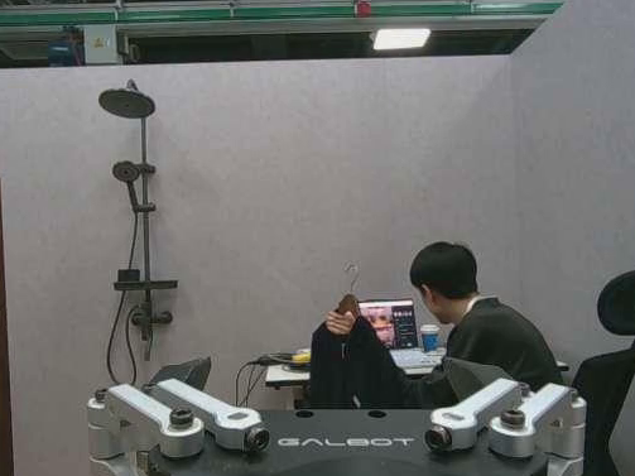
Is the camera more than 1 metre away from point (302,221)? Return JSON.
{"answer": true}

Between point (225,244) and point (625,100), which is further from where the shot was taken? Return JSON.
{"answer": "point (225,244)"}

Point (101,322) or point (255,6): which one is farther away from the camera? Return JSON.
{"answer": "point (255,6)"}

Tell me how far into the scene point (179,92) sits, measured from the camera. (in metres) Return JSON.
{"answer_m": 2.45}

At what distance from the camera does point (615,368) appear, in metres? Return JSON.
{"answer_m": 1.20}

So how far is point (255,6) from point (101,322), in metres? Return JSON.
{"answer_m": 2.97}

